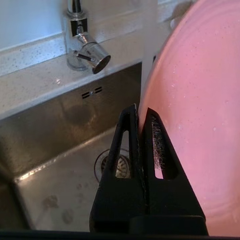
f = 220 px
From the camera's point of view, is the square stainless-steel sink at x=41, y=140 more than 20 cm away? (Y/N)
Y.
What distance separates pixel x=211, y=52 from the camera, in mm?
Roughly 150 mm.
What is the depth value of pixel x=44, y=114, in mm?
Roughly 418 mm.
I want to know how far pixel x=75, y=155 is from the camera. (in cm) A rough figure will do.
Roughly 55 cm.
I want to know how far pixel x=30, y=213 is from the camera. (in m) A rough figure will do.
Roughly 0.46 m.
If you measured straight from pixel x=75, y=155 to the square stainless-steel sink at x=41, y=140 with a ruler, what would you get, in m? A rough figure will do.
Roughly 0.11 m.
